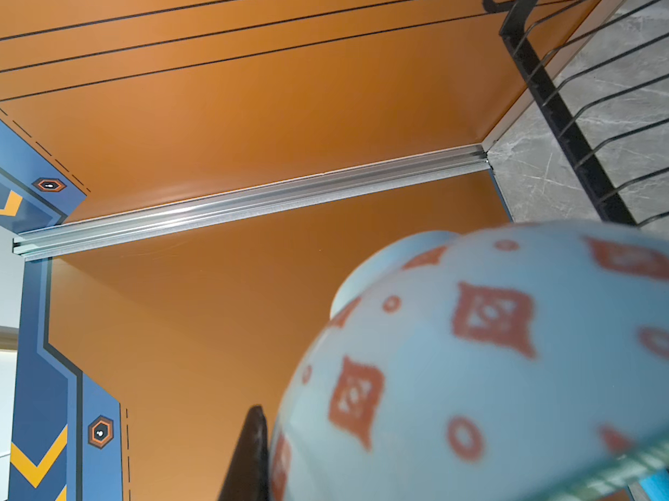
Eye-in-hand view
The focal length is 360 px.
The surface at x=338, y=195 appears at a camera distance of 30 in.
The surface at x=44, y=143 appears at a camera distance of 17 in.
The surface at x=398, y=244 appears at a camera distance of 4 in.
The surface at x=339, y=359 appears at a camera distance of 3 in.
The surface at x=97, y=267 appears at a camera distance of 26 in.
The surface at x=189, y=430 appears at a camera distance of 24 in.
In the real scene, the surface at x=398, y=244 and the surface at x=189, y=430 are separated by 26 in, point to point.
